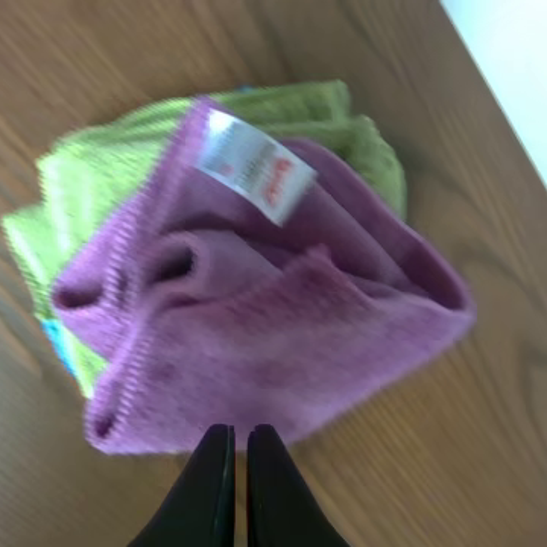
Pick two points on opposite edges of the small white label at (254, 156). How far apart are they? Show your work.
Actual size: about 2.0 cm
Edge pixels: (233, 187), (269, 136)
Size in the image = sqrt((269 - 233)^2 + (187 - 136)^2) = 62 px
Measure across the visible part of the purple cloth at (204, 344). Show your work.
Actual size: about 14.1 cm
Edge pixels: (102, 450), (364, 182)
Size in the image = sqrt((364 - 102)^2 + (450 - 182)^2) = 375 px
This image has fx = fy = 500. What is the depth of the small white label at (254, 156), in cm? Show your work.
Depth = focal length * actual size / size in the image = 500 * 2.0 / 62 = 16.1 cm
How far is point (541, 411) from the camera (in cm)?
40.6
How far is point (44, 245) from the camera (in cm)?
20.4
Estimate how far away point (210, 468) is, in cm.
7.3
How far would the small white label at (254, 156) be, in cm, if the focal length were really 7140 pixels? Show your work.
Depth = focal length * actual size / size in the image = 7140 * 2.0 / 62 = 230.3 cm
